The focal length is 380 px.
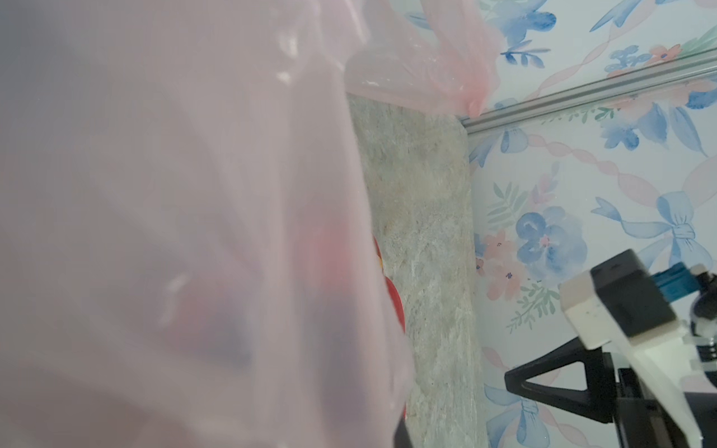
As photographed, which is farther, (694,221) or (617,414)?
(694,221)

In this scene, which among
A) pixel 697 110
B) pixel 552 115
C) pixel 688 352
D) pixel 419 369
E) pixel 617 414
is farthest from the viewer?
pixel 552 115

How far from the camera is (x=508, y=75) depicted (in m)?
0.725

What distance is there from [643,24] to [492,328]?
23.39 inches

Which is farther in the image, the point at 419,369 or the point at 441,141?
the point at 441,141

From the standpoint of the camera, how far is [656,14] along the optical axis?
1.850ft

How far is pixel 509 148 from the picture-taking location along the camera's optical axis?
33.19 inches

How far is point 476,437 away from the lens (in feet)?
2.196

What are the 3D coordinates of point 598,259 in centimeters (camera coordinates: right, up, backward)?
(47.2, -6.5, -70.4)

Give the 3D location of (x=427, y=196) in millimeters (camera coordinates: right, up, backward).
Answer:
(115, 42, -609)

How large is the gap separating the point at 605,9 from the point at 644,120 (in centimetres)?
25.3

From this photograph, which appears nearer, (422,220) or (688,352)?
(688,352)

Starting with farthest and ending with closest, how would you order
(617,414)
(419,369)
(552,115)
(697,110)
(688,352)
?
(552,115)
(697,110)
(419,369)
(617,414)
(688,352)

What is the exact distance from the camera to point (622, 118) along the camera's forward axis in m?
0.718

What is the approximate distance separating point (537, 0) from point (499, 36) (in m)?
0.085

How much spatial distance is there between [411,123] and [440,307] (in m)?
0.278

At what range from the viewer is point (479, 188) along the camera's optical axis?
2.853 feet

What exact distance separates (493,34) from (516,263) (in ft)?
1.431

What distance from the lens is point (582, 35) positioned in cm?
61.3

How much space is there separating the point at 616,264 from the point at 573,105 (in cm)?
70.5

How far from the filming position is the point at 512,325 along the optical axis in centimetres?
77.6

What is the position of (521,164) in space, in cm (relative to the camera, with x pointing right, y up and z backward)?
(37.2, 12.7, -82.3)

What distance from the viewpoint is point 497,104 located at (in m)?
0.824
